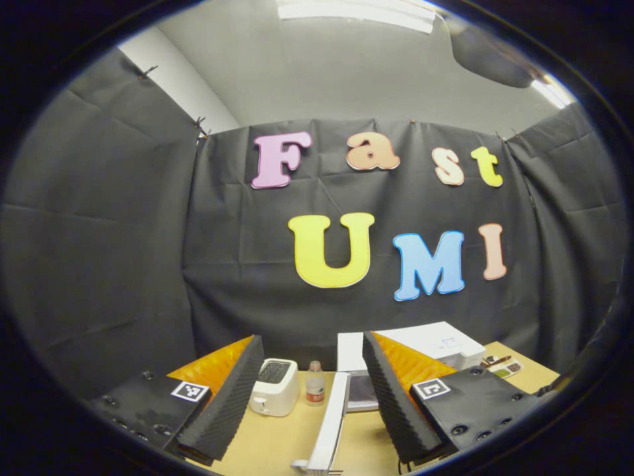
(1) What's the distance to the white toaster at (277, 387) from the camera position? Give it in millimeters.
Solution: 456 mm
(2) So how far away from us is the small bottle at (315, 384) in this picture? Give it in millimeters.
Solution: 514 mm
(3) Give the 3D distance separating the white toaster at (277, 387) and the small bottle at (315, 384). Give it in millimeters.
Solution: 129 mm
(4) Depth comparison between point (452, 213) and point (171, 310): which is farther?
Solution: Point (452, 213)
(5) Give me the range from the camera to point (428, 104). Give it in millimeters.
Solution: 1760 mm
(6) Estimate depth: point (449, 147). Give it in millimeters.
Solution: 969 mm
